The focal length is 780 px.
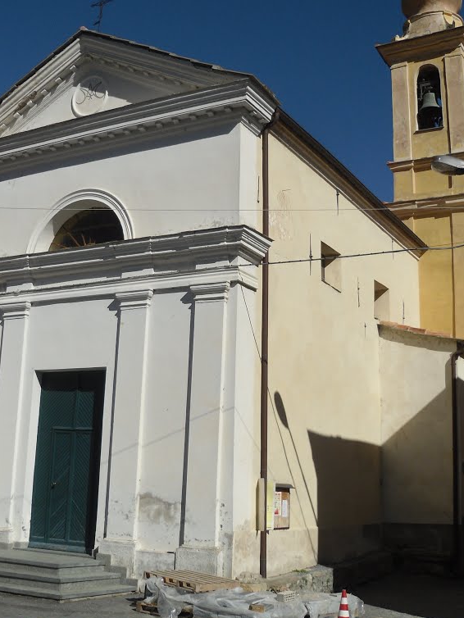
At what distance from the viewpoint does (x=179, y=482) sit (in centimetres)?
1126

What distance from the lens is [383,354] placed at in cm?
1636

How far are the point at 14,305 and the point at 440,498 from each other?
8.70m

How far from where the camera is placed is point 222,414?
1111cm

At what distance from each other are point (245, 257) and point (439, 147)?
11044 millimetres

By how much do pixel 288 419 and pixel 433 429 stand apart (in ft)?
14.1

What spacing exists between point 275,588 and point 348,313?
5.79 metres

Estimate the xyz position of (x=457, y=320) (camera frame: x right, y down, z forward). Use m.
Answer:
(5.66, 0.27, 19.53)

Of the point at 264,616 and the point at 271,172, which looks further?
the point at 271,172

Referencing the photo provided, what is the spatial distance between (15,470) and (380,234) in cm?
928

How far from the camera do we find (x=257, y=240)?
462 inches

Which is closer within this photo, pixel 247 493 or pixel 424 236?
pixel 247 493

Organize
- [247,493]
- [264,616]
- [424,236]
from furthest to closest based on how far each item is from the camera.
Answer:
[424,236]
[247,493]
[264,616]

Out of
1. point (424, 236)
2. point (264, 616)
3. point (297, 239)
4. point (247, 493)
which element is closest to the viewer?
point (264, 616)

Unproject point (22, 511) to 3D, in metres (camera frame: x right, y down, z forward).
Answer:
(-3.40, 3.27, 12.79)

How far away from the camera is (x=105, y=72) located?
45.1 ft

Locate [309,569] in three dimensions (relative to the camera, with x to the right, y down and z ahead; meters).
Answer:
(1.21, 4.07, 12.38)

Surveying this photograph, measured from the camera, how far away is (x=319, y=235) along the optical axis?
46.1ft

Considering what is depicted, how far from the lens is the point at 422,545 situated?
14.9 m

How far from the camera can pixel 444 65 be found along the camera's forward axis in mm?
20893

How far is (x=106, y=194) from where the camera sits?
13.2 metres

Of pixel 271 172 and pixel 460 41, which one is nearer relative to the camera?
pixel 271 172

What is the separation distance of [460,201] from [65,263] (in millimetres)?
11246
